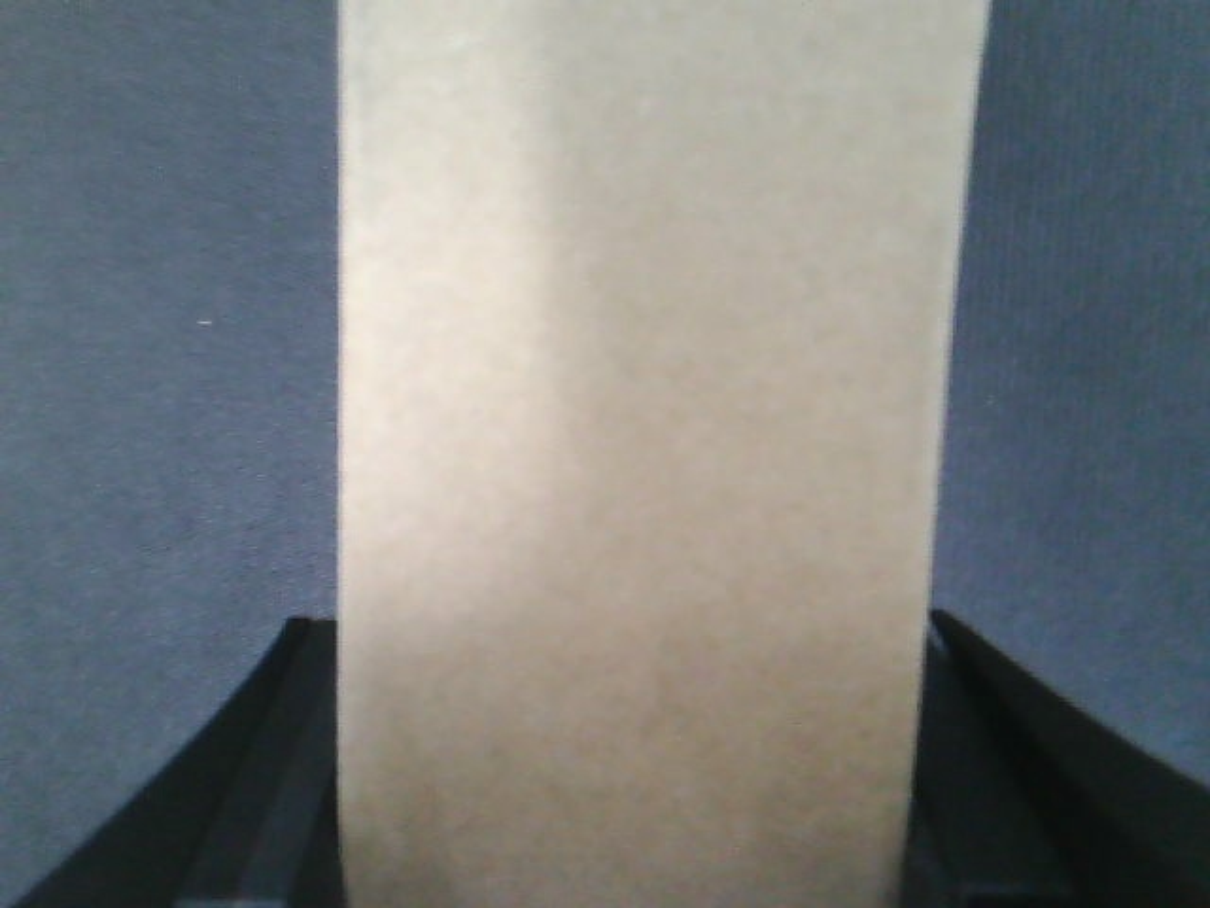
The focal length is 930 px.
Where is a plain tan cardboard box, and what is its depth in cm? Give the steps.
Pixel: (653, 231)
Edge pixels: (343, 453), (935, 454)
Span in the image = √((935 - 343)² + (454 - 453)²) = 592 px
Real span ≈ 4.8 cm
Distance = focal length · real span / span in the image = 930 · 4.8 / 592 = 7.5 cm
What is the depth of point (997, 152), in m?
0.23
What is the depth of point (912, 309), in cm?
7.4
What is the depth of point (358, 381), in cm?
7.6
